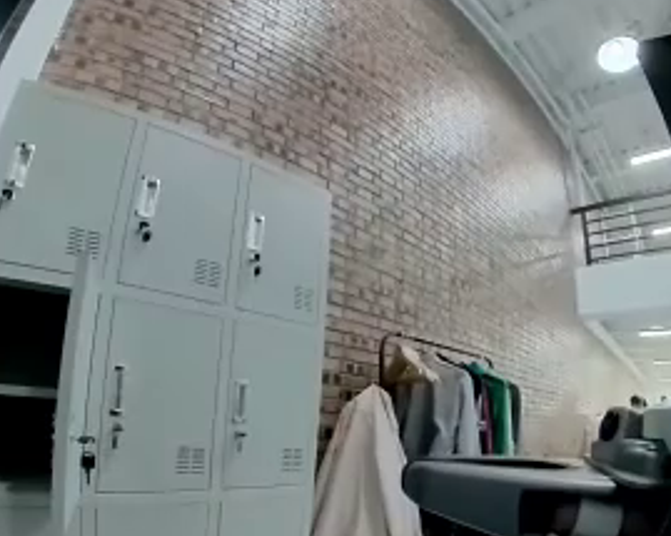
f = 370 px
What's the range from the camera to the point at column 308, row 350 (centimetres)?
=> 108.2 centimetres
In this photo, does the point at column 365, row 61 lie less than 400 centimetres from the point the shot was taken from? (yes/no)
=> yes
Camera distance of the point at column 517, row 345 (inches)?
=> 147.1 inches
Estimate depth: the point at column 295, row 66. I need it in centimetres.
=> 220.2 centimetres
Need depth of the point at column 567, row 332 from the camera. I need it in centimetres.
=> 553.4 centimetres
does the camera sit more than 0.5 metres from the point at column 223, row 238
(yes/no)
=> yes
